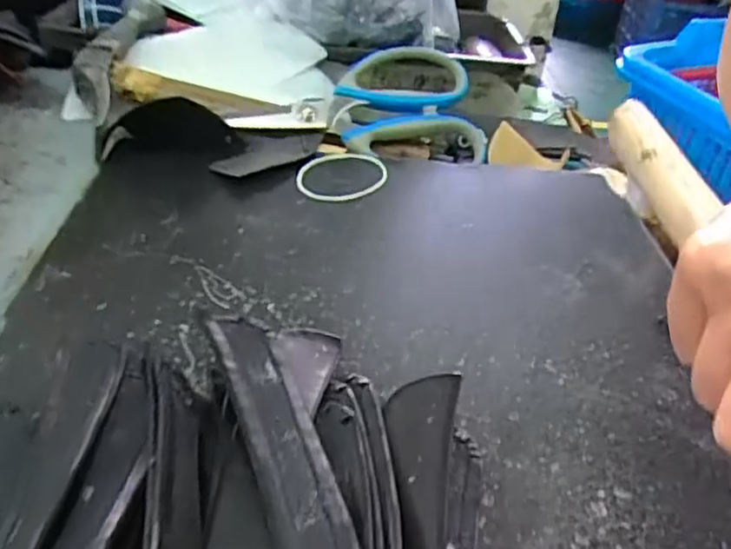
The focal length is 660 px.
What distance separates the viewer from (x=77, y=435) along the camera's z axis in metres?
0.208

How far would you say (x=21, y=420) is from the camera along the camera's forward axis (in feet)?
0.722

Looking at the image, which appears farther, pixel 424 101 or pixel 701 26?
pixel 701 26

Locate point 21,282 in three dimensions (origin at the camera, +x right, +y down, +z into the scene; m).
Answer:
(-0.146, 0.004, 0.282)

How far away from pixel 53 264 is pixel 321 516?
185 millimetres

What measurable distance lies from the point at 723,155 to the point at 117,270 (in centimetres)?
70.5

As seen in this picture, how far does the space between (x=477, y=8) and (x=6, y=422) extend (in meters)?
0.469

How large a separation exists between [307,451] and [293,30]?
323 millimetres

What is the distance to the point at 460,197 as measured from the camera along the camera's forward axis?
0.365m

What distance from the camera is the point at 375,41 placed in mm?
450

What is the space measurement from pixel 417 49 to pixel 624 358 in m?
0.255

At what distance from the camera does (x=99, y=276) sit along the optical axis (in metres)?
0.290

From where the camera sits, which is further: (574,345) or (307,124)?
(307,124)

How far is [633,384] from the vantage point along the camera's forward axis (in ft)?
0.875

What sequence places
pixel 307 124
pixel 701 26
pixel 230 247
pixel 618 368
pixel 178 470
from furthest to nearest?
pixel 701 26
pixel 307 124
pixel 230 247
pixel 618 368
pixel 178 470

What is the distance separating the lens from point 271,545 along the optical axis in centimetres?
17.2

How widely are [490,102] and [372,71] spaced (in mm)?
92

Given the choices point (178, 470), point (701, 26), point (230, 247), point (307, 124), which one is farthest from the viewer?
point (701, 26)

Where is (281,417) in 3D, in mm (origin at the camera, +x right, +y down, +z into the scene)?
(-26, 45, 208)

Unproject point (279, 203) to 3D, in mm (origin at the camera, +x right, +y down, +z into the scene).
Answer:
(-45, -37, 346)

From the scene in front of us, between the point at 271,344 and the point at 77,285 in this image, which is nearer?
the point at 271,344

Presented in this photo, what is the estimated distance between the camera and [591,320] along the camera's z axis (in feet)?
0.971

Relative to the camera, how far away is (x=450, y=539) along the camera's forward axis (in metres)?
0.199
